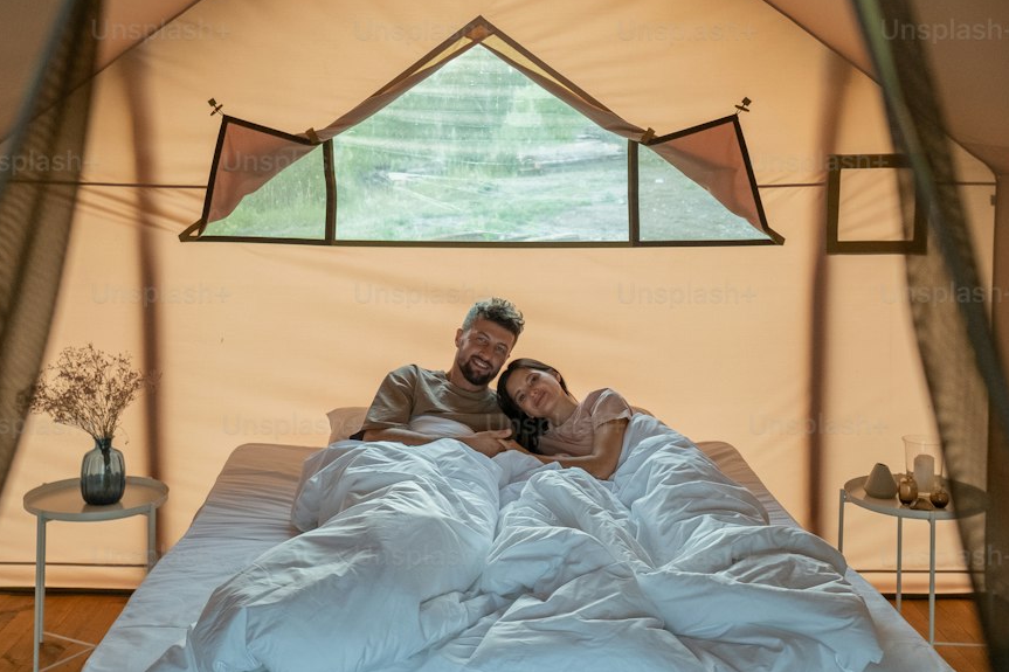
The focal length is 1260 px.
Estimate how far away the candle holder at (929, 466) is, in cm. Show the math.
Edges: (923, 434), (927, 499)
Real span ≈ 18.4 cm
Span in the image = √((927 - 923)² + (499 - 434)²) = 65 px
Distance = focal length · real span / span in the image = 1260 · 18.4 / 65 = 356.7 cm
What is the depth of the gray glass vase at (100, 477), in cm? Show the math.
Edges: (102, 439), (102, 508)
Real span ≈ 18.5 cm
Span in the image = 508 - 439 = 69 px
Distance = focal length · real span / span in the image = 1260 · 18.5 / 69 = 337.8 cm
